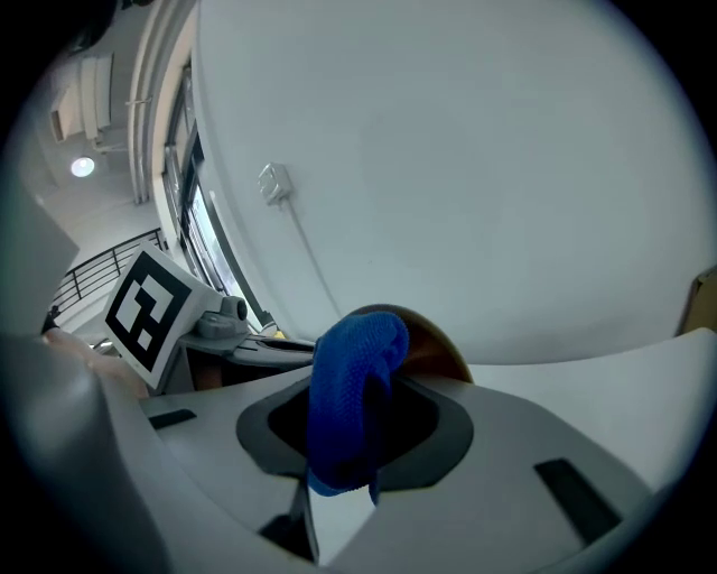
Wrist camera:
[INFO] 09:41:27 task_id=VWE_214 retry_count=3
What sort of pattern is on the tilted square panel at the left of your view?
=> It has a blocky black-and-white marker pattern.
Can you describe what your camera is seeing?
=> A blue cloth is held up in front of my gripper near a round brown object, with a plain pale wall behind, and a black-and-white marker, windows and a railing off to the left.
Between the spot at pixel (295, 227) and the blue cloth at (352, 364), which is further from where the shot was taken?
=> The spot at pixel (295, 227)
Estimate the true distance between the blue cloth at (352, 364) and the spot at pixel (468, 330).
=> 0.360 m
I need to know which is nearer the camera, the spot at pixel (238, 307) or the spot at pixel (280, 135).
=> The spot at pixel (238, 307)
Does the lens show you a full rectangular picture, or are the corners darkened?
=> The corners are dark, as in a fisheye view.
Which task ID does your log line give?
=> VWE_214
